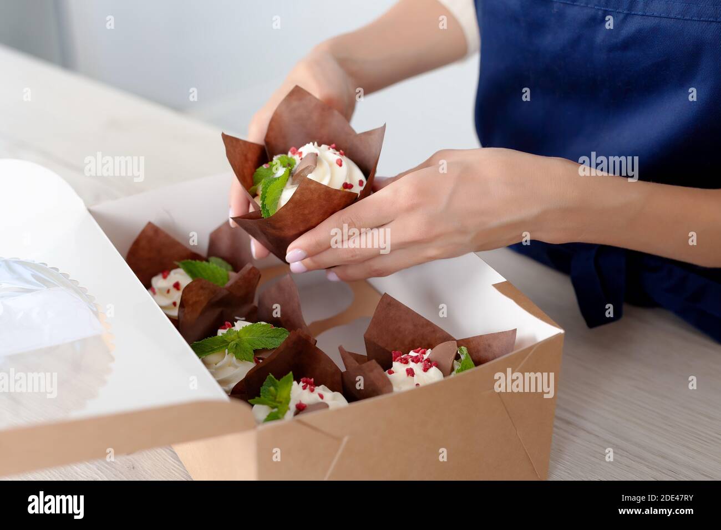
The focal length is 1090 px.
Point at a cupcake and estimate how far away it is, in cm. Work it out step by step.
Pixel: (293, 398)
Edges: (249, 402), (343, 395)
Size in pixels = √((343 - 249)² + (402 - 395)²) = 94 px
Physical size ≈ 5.2 cm
Distance from the camera = focal length × physical size / size in pixels = 1090 × 5.2 / 94 = 60.3 cm
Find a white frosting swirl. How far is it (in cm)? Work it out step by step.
Pixel: (303, 399)
Edges: (253, 411), (339, 392)
Size in pixels = √((339 - 253)² + (411 - 392)²) = 88 px
Physical size ≈ 5.0 cm
Distance from the camera = focal length × physical size / size in pixels = 1090 × 5.0 / 88 = 61.9 cm
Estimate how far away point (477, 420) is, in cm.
58.6
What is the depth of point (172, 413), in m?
0.519
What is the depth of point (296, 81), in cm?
80.6
